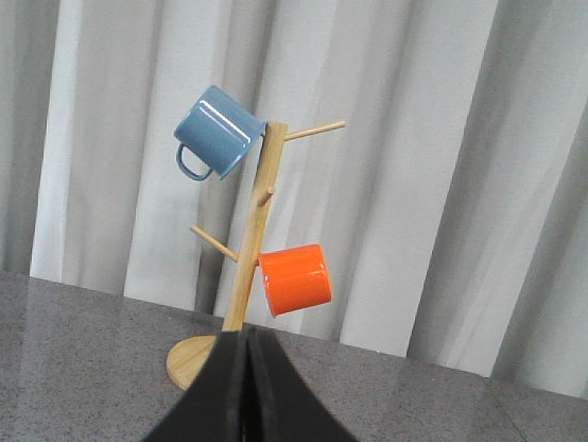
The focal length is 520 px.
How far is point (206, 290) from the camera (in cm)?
76.3
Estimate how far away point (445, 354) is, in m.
0.732
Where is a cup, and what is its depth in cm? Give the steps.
Location: (217, 130)
Opposite edges: (184, 117), (240, 160)
Size in the image = √((240 − 184)² + (160 − 117)²) = 71 px
Actual size ≈ 6.8 cm
Depth = focal length × actual size ÷ size in the image = 520 × 6.8 ÷ 71 = 49.8 cm
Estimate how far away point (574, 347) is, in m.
0.714
